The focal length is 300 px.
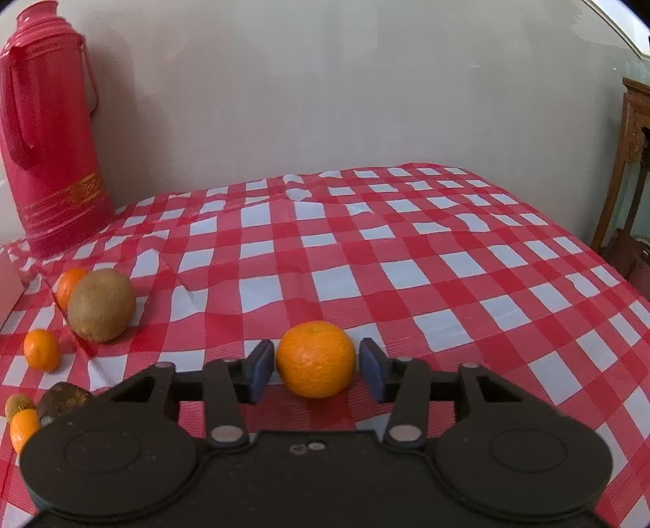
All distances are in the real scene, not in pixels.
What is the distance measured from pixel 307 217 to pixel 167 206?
19.9 centimetres

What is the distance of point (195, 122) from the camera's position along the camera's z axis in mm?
370

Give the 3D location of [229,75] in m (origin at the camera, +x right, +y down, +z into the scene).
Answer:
(-0.122, -0.282, 0.343)

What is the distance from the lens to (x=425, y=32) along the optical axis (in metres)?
0.340

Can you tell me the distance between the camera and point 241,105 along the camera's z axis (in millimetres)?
372

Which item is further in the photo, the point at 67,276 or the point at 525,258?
the point at 525,258

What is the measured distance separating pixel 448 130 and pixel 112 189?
0.567m

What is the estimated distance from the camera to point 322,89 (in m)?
0.380

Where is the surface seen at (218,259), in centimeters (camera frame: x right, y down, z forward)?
(-8.3, -1.4, 24.8)

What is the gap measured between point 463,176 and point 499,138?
160mm

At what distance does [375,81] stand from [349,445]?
0.472m

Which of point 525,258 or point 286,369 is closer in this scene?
point 286,369

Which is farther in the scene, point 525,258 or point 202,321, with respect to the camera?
point 525,258

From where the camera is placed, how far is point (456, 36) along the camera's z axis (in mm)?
344

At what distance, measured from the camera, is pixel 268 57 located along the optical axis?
0.339 m

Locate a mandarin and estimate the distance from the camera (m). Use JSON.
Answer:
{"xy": [316, 358], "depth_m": 0.129}

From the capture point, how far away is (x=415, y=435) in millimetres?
56

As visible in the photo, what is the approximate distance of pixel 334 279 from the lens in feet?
0.723
